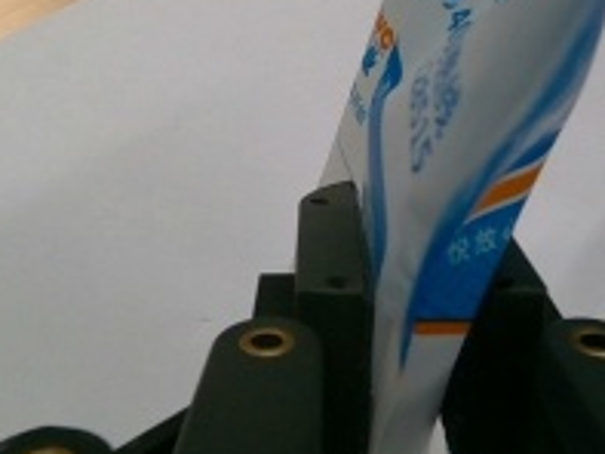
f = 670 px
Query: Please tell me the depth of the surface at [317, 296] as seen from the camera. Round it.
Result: 3 inches
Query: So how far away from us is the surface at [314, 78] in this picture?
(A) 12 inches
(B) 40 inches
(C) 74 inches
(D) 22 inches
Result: (A) 12 inches
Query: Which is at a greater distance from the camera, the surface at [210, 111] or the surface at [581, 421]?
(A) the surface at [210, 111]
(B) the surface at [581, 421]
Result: (A) the surface at [210, 111]
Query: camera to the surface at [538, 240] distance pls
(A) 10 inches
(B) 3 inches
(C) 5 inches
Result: (A) 10 inches
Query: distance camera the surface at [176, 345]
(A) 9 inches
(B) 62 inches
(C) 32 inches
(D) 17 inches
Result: (A) 9 inches
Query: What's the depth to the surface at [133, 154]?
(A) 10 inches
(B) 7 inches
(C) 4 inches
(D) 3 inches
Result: (A) 10 inches
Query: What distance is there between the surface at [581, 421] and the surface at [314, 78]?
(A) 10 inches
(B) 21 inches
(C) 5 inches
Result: (A) 10 inches
